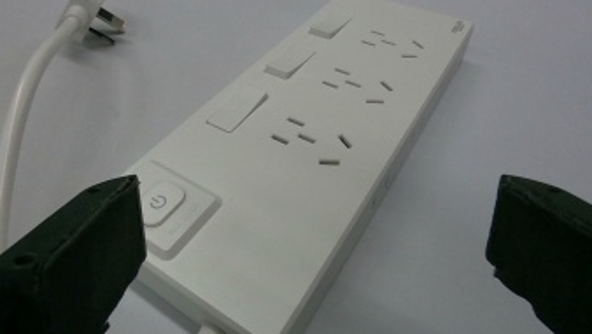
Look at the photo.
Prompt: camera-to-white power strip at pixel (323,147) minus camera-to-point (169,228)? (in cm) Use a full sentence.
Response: From the viewpoint, the white power strip at pixel (323,147) is farther than point (169,228) by approximately 3.0 centimeters.

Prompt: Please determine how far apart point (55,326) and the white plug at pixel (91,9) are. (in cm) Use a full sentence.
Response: The straight-line distance between point (55,326) and the white plug at pixel (91,9) is 22.3 centimeters.

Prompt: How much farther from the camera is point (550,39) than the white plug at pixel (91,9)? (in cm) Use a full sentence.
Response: In this image, point (550,39) is behind the white plug at pixel (91,9) by roughly 3.4 centimeters.

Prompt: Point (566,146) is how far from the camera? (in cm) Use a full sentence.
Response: Seen from the camera, point (566,146) lies at a depth of 19.4 centimeters.

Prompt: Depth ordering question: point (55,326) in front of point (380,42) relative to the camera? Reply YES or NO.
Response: YES

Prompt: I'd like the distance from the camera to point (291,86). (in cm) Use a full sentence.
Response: Relative to the camera, point (291,86) sits at a depth of 18.3 centimeters.

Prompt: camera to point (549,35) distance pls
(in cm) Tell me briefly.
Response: The camera is separated from point (549,35) by 26.3 centimeters.

